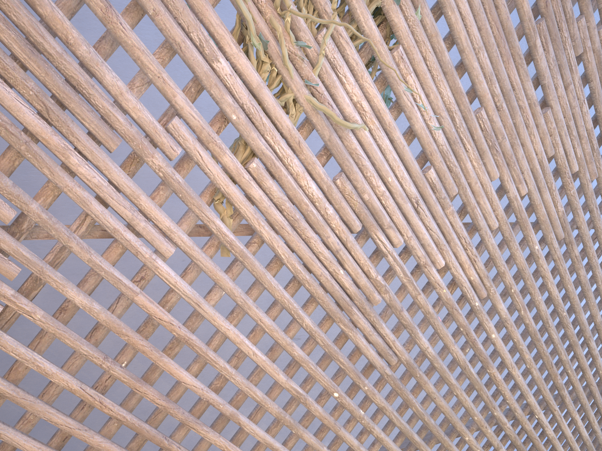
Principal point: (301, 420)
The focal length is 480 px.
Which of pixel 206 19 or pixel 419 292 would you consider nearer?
pixel 206 19

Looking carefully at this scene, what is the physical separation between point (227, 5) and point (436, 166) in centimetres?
156

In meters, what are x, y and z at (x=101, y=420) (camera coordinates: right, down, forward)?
(-1.05, 0.00, 2.55)

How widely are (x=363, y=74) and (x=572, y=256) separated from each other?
1.13 metres

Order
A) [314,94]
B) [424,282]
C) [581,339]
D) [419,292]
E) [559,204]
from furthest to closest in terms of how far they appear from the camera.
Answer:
[581,339], [424,282], [559,204], [419,292], [314,94]

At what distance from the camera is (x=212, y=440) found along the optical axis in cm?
126

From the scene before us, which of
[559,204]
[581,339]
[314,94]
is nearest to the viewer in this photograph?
[314,94]

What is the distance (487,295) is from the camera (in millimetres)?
1723

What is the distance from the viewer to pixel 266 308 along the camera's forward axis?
8.94 ft

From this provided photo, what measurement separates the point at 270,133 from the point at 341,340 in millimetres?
578

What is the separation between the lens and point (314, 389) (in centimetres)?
305

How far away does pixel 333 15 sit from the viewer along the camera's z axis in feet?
3.39

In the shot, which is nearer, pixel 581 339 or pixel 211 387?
pixel 211 387

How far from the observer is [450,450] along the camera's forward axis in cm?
181

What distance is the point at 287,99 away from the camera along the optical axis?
1101 millimetres

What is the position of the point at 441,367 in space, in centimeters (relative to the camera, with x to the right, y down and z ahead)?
(47, -18, 163)

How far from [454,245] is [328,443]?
191 centimetres

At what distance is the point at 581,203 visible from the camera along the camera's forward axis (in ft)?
11.4

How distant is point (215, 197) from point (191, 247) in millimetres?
140

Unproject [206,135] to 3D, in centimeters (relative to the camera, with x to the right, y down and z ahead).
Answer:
(-20, -59, 101)

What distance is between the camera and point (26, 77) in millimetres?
833

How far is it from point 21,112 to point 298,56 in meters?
0.59

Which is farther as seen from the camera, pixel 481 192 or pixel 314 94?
pixel 481 192
